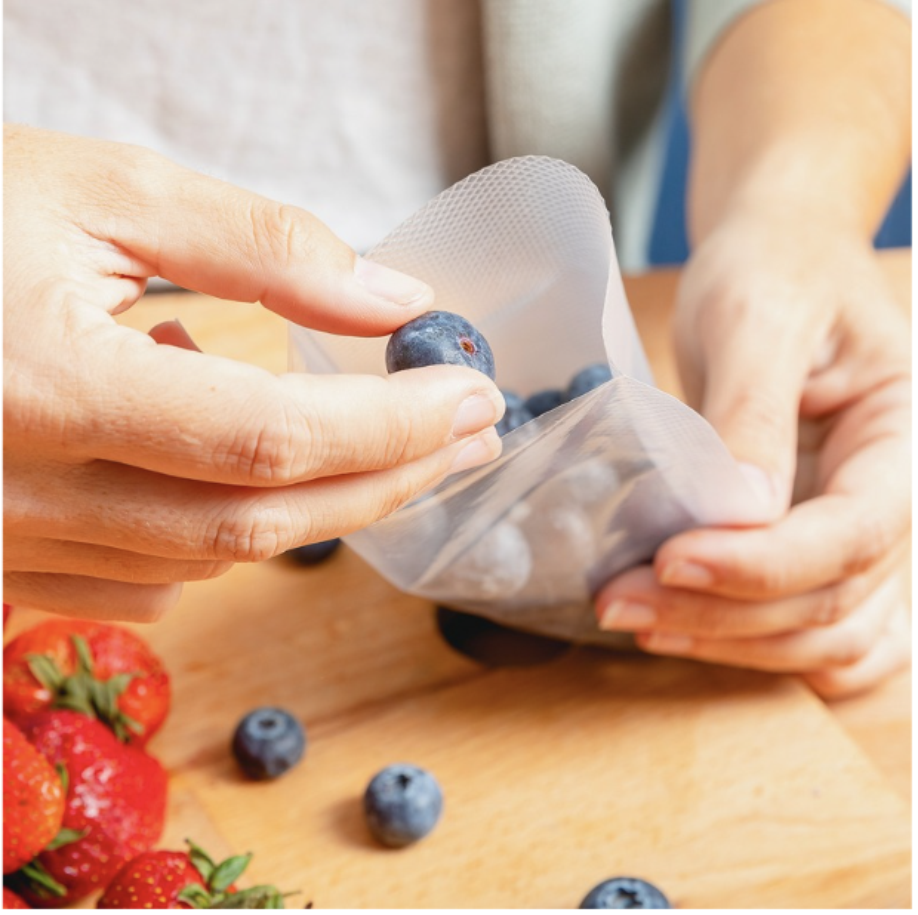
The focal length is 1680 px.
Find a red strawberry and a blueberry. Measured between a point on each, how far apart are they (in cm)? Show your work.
Red strawberry: pixel (94, 806), depth: about 30.9 cm
Blueberry: pixel (439, 344), depth: about 27.0 cm
Difference in the image plane: about 10.4 cm
Depth difference = 30.9 - 27.0 = 3.9 cm
Distance = sqrt(difference in the image plane^2 + depth difference^2) = sqrt(10.4^2 + 3.9^2) = 11.1 cm
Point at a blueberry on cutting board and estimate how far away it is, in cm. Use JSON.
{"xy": [401, 804], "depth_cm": 31.5}
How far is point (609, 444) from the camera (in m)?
0.32
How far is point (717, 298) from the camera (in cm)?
38.3
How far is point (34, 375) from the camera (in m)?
0.24
